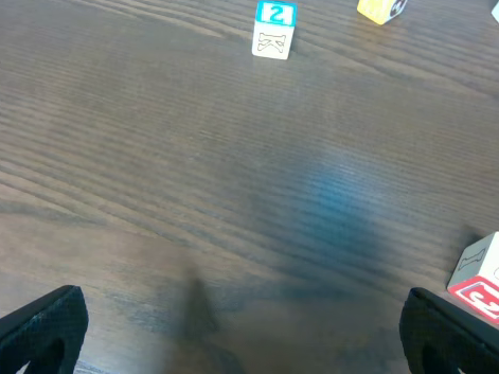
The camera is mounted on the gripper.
Prompt: Which half of a non-mirrored copy of this photo contains the block at (498, 283), right or left?
Response: right

Prompt: If a wipe transition reveals the image starting from the right edge, is the gripper revealed after or before the block at (498, 283)?
Response: after

